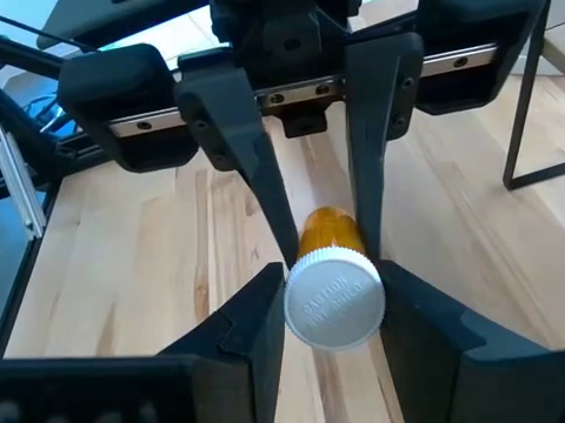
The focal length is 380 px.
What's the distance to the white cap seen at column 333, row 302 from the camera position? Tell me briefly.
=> Somewhere near 9.1 cm.
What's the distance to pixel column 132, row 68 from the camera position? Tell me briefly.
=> Somewhere near 14.0 cm.
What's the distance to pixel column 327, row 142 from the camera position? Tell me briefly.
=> Somewhere near 43.9 cm.
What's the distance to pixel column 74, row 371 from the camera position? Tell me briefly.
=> Somewhere near 3.6 cm.
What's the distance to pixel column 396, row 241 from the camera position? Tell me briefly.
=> Somewhere near 33.7 cm.
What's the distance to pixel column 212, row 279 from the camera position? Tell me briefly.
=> Somewhere near 37.3 cm.
